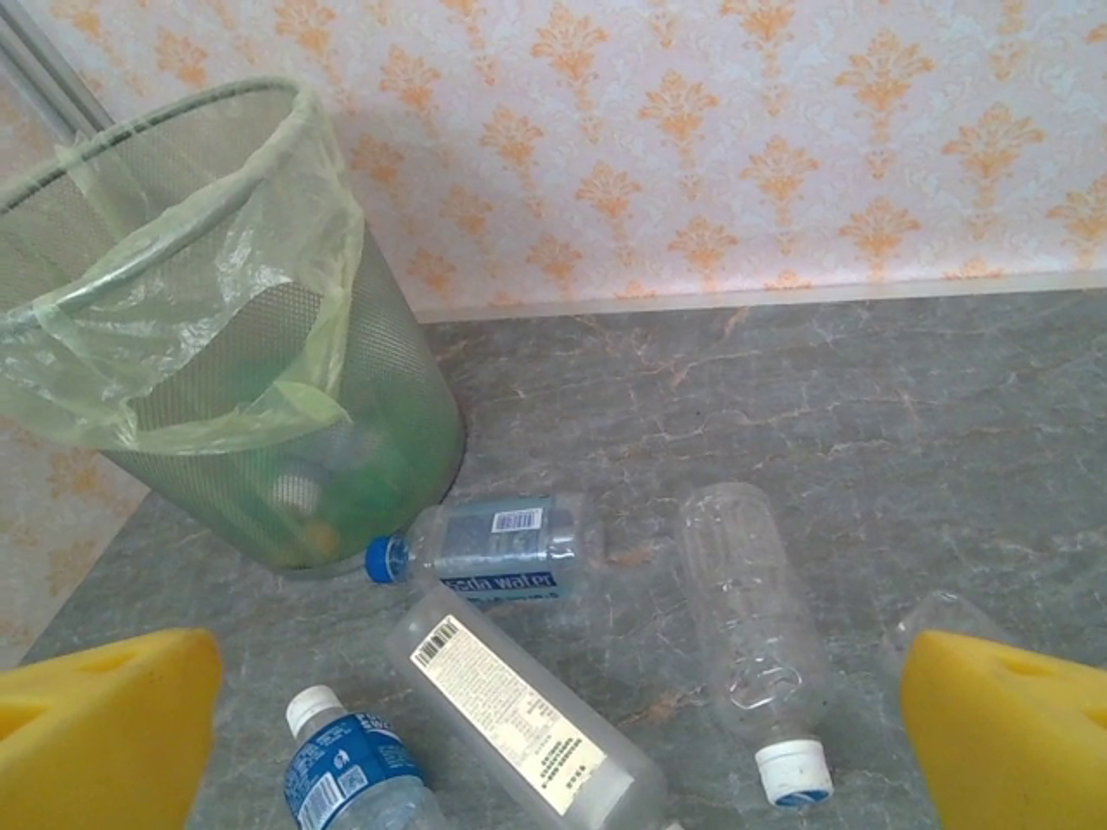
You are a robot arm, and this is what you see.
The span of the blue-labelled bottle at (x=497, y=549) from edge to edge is 2.5 inches.
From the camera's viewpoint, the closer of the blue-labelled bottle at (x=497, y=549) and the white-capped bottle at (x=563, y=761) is the white-capped bottle.
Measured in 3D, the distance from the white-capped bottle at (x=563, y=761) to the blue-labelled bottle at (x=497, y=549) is 5.3 inches.
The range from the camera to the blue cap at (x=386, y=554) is 18.2 inches.
